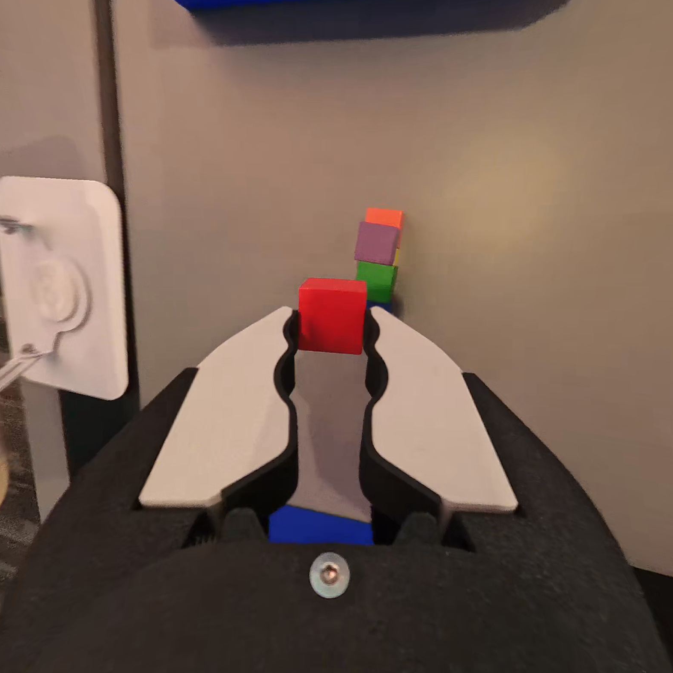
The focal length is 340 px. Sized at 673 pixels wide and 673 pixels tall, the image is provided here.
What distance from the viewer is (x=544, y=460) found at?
0.236 ft

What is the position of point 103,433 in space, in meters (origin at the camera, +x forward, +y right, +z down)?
(0.400, -0.270, 0.113)

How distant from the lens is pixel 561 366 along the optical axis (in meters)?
0.258

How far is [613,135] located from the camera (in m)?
0.220

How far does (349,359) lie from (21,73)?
1.371 ft

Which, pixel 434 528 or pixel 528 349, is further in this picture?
pixel 528 349

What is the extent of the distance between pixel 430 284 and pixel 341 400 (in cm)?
12.7

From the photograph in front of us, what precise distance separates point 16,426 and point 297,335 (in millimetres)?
2095

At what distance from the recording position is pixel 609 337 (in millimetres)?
245

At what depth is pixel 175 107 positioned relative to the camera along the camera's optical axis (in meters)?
0.294

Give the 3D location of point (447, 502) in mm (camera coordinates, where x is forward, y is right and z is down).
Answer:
(63, 20, 30)

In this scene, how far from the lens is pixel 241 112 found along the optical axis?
28.0 cm

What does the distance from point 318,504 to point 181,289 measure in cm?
24.9

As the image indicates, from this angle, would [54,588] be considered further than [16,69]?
No

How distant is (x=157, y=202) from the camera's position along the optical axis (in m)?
0.318

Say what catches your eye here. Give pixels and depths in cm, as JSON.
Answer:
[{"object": "grey table", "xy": [545, 233], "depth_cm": 24.2}, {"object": "red cube", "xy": [332, 313], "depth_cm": 13.0}, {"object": "green cube", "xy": [376, 279], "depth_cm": 23.2}, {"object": "orange cube", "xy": [385, 215], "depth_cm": 24.4}, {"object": "purple cube", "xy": [376, 241], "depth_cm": 22.6}]

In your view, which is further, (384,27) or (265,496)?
(384,27)

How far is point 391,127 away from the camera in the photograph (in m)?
0.254
